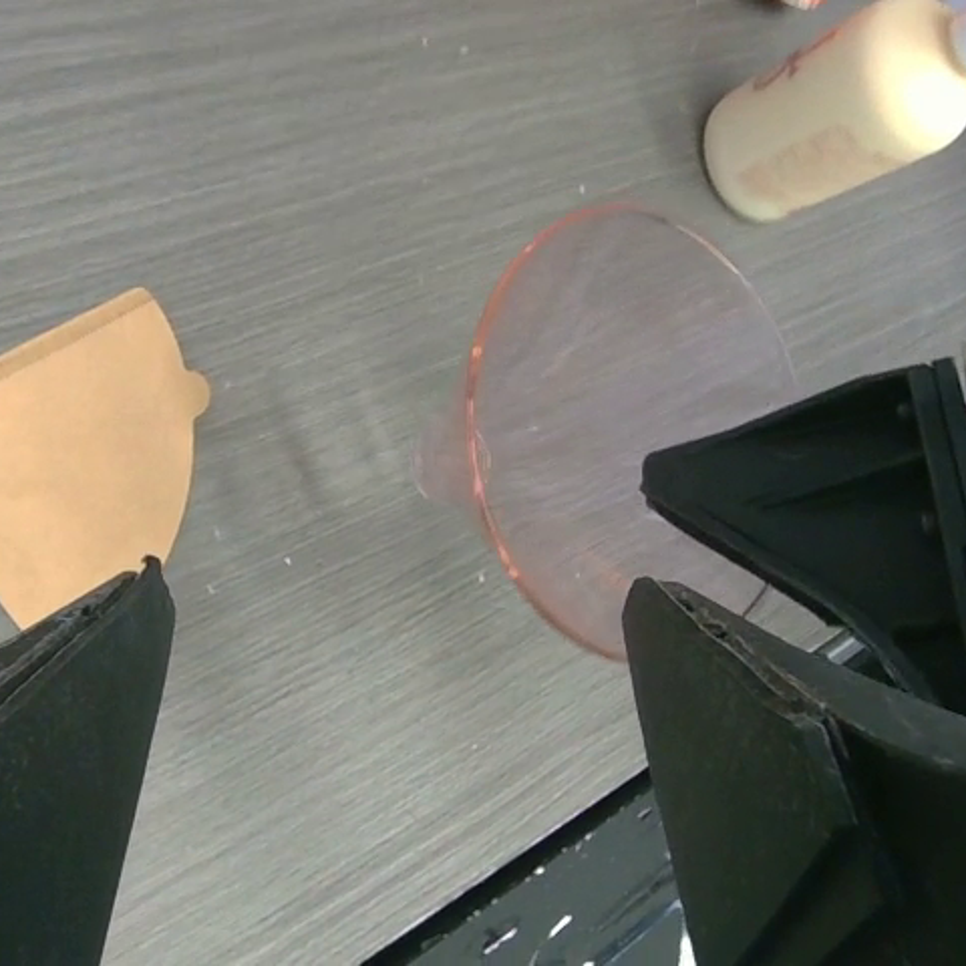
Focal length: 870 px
fingertips to the cream bottle under 200 mm? Return JSON.
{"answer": false}
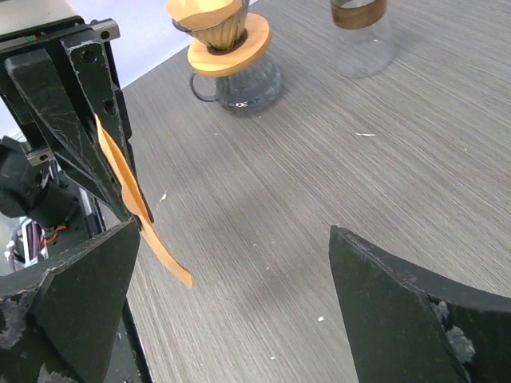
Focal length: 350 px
fingertips to the brown paper coffee filter seen at (133, 203) under 40 mm? Return JSON.
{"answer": false}
